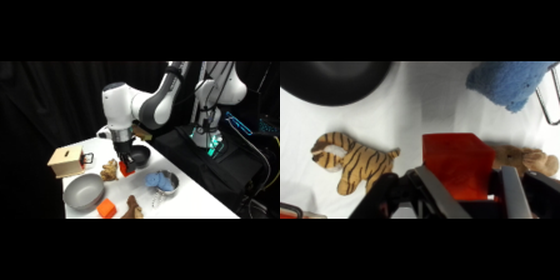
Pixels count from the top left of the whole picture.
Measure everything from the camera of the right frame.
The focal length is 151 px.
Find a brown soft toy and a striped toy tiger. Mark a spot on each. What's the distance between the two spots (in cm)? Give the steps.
Brown soft toy: at (526, 159), depth ≈ 25.1 cm
Striped toy tiger: at (350, 160), depth ≈ 23.8 cm
Offset across the image ≈ 28.6 cm
Depth offset = 25.1 − 23.8 = 1.3 cm
Total distance = √(offset across the image² + depth offset²) = √(28.6² + 1.3²) = 28.6 cm
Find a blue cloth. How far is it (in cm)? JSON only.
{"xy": [514, 83], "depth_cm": 16.8}
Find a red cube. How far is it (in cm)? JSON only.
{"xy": [456, 164], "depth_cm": 12.0}
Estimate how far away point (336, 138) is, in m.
0.24
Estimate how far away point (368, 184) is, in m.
0.24
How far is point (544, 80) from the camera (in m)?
0.26
